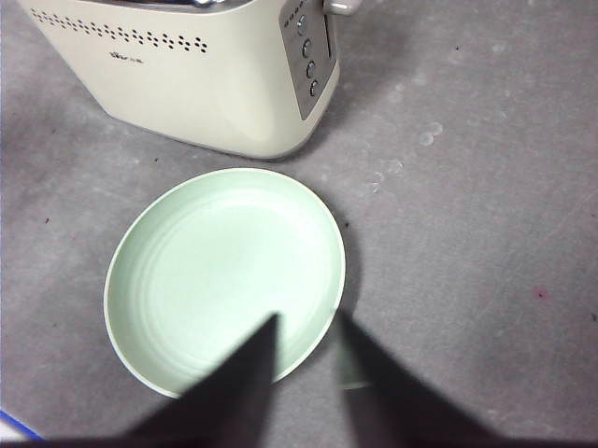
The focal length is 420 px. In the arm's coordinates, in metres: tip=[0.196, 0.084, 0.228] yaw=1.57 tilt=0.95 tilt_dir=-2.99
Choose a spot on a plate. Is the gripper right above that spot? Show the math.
Plate: pixel (239, 245)
Going straight down, the gripper lands at: (364, 422)
Gap right in the image ≈ -0.100 m
Gap up in the image ≈ 0.142 m
Image right, in the arm's axes = (cos(yaw), sin(yaw)) = (cos(1.57), sin(1.57)) = (0.001, 1.000)
Image up, in the arm's axes = (-sin(yaw), cos(yaw)) = (-1.000, 0.001)
Move = gap right × image right + gap up × image up = -0.100 × (0.001, 1.000) + 0.142 × (-1.000, 0.001) = (-0.142, -0.100) m
Target = tip + move = (0.196, 0.084) + (-0.142, -0.100) = (0.054, -0.016) m
Length of the move = √((-0.142)² + (-0.100)²) = 0.174 m
Lined up (within 0.02 m)? 0.174 ≥ 0.02, so no
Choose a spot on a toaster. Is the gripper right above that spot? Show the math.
Toaster: pixel (235, 77)
Going straight down, the gripper lands at: (364, 422)
Gap right in the image ≈ -0.071 m
Gap up in the image ≈ 0.218 m
Image right, in the arm's axes = (cos(yaw), sin(yaw)) = (cos(1.57), sin(1.57)) = (0.001, 1.000)
Image up, in the arm's axes = (-sin(yaw), cos(yaw)) = (-1.000, 0.001)
Move = gap right × image right + gap up × image up = -0.071 × (0.001, 1.000) + 0.218 × (-1.000, 0.001) = (-0.218, -0.071) m
Target = tip + move = (0.196, 0.084) + (-0.218, -0.071) = (-0.022, 0.013) m
Length of the move = √((-0.218)² + (-0.071)²) = 0.229 m
Lined up (within 0.02 m)? 0.229 ≥ 0.02, so no
